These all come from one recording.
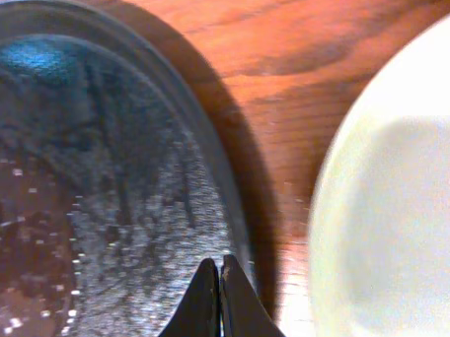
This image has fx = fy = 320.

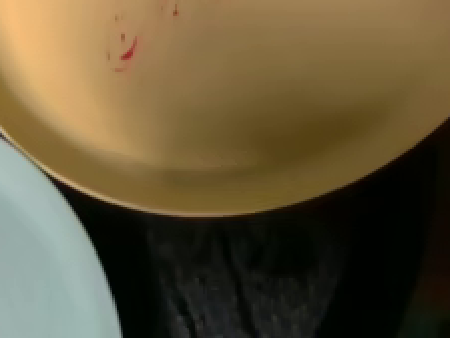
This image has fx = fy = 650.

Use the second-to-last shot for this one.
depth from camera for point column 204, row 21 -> It's 7.0 in away.
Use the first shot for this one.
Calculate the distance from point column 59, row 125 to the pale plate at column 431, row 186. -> 7.8 in or so.
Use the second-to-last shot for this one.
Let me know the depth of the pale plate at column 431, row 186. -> The depth is 5.2 in.
